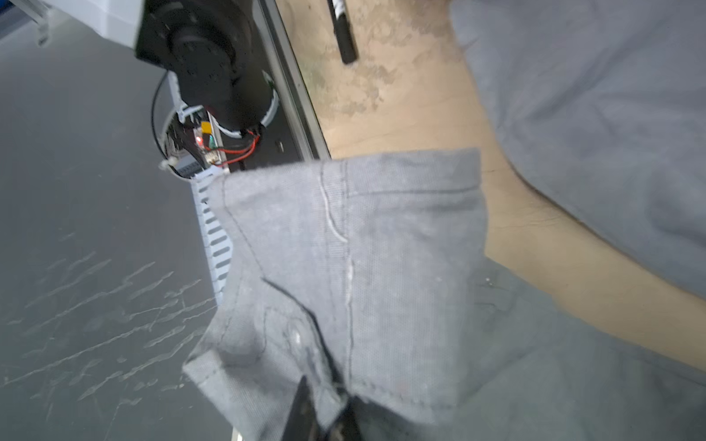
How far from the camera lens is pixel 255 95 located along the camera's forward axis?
0.841 ft

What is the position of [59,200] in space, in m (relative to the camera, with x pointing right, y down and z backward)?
(-0.342, -0.022, -0.313)

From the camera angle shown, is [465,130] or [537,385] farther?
[465,130]

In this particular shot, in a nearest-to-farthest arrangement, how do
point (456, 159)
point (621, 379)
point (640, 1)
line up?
point (456, 159) → point (621, 379) → point (640, 1)

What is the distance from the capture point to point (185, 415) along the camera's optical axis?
0.803 feet

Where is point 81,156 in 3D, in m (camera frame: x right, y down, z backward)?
(-0.323, -0.071, -0.322)

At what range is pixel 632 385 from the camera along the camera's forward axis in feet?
0.71

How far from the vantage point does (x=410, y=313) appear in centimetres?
8.3

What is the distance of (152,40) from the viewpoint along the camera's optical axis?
16.8cm

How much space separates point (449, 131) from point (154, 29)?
0.744 feet

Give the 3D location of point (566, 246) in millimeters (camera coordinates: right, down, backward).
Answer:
(155, 18, -239)

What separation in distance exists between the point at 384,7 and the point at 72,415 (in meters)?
0.48

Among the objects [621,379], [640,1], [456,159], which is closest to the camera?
[456,159]

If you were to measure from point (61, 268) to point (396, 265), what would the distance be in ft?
1.29

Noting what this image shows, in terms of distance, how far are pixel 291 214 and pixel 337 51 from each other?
26.8 centimetres

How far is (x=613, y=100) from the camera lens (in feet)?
0.81

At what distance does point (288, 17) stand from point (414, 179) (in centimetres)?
32.7

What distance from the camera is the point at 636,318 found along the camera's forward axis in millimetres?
224

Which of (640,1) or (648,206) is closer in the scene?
(648,206)

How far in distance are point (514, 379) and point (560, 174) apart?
0.465 ft

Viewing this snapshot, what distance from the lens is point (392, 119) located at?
28.2cm

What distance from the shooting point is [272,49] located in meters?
0.32
